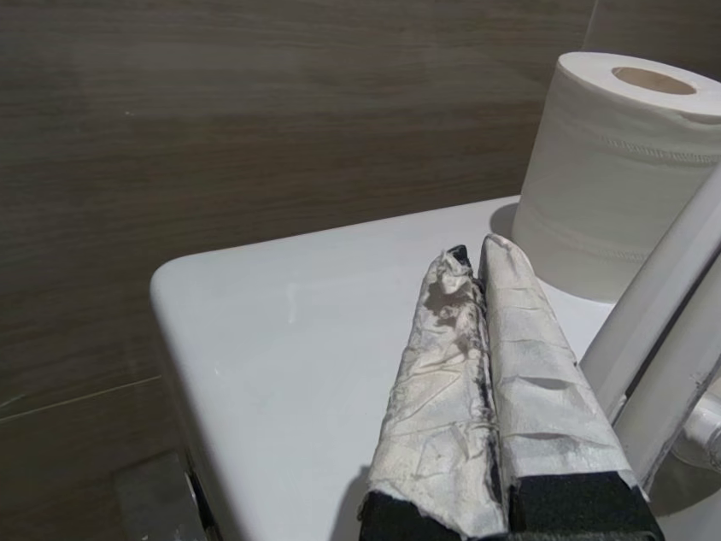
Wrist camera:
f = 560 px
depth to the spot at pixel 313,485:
0.180 m
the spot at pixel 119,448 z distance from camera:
0.452 m
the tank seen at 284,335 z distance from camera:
0.242 m
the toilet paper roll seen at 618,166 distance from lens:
0.251 m
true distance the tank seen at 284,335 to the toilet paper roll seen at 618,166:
0.171 m
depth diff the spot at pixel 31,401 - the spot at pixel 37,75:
0.089 m
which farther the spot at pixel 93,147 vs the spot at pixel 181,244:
The spot at pixel 181,244
